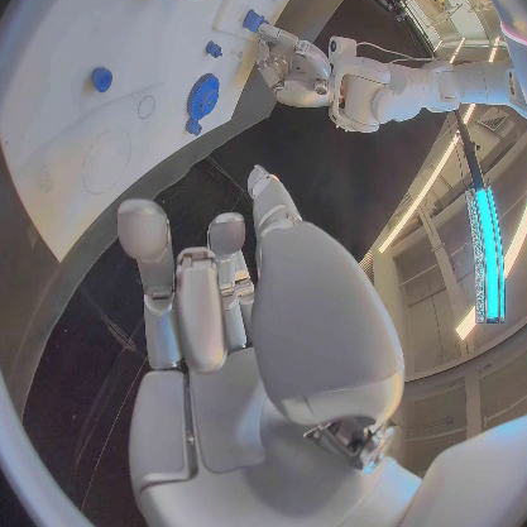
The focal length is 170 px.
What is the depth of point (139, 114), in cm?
12.5
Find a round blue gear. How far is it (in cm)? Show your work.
Pixel: (201, 101)
Edge pixels: (192, 119), (214, 76)
Apparent size = √((214 - 192)² + (119 - 76)²) = 48 px
Real size ≈ 6.0 cm
Depth = focal length · real size / apparent size = 170 · 6.0 / 48 = 21.2 cm
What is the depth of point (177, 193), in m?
0.63
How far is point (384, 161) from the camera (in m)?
1.01
